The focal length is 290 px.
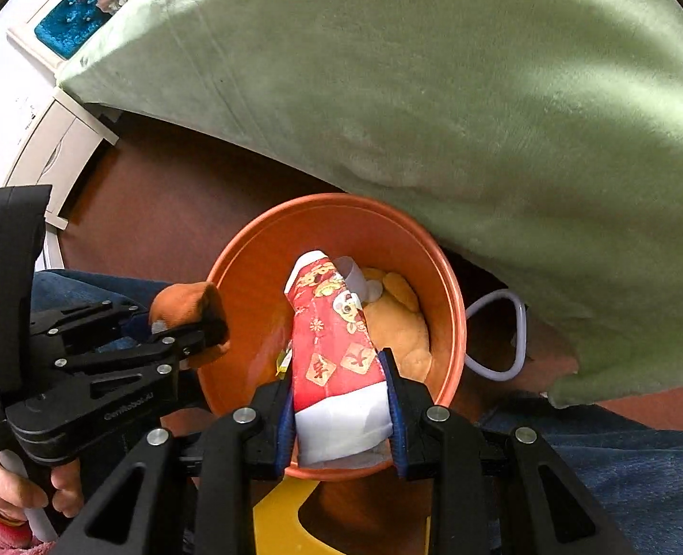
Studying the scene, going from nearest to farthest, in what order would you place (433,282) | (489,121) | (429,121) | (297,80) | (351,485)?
1. (489,121)
2. (429,121)
3. (297,80)
4. (433,282)
5. (351,485)

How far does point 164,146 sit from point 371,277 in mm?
915

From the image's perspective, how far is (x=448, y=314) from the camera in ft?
0.706

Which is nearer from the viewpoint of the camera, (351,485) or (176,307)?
(176,307)

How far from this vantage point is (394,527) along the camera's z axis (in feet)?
1.182

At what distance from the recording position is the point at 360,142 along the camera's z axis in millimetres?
188

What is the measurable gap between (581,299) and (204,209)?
724 millimetres

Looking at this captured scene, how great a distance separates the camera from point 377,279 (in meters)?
0.360

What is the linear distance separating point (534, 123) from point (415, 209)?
13.6cm

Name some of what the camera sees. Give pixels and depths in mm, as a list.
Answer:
- green blanket [435,100]: 117 mm
- red-and-white carton [335,354]: 102 mm

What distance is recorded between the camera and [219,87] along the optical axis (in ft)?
0.744

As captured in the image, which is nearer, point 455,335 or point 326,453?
point 326,453

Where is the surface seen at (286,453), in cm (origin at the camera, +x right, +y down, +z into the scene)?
(-1.5, 4.9, 7.1)

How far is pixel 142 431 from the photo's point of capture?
0.267ft

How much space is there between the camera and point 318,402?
89mm

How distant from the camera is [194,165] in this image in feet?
2.346

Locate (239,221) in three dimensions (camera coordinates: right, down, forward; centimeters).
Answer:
(-22.0, -12.1, 60.2)

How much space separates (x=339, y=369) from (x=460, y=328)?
127 mm
